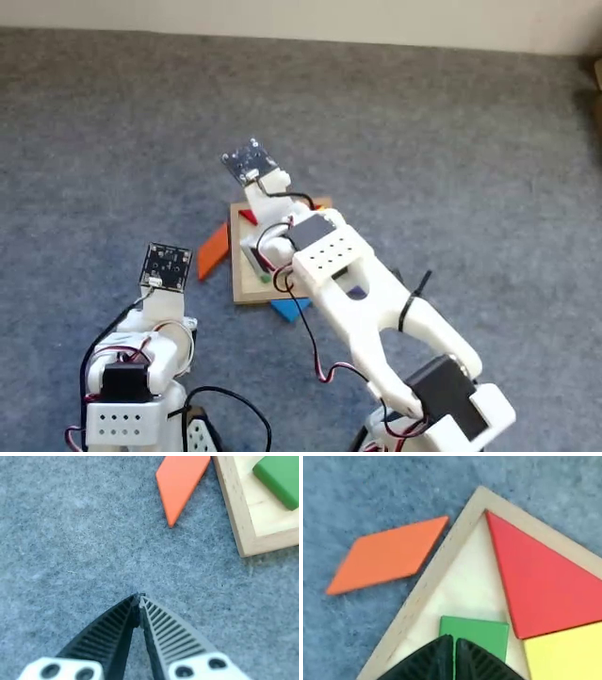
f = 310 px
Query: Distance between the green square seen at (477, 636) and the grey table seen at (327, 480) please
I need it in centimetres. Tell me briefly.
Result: About 11.7 centimeters.
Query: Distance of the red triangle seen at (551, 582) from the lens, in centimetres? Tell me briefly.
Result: About 16.1 centimeters.
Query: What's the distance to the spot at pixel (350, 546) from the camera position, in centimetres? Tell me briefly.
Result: Roughly 17.6 centimeters.
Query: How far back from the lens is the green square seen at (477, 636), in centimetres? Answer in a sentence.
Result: I'd estimate 15.9 centimeters.
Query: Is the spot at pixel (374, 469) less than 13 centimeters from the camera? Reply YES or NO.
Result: NO
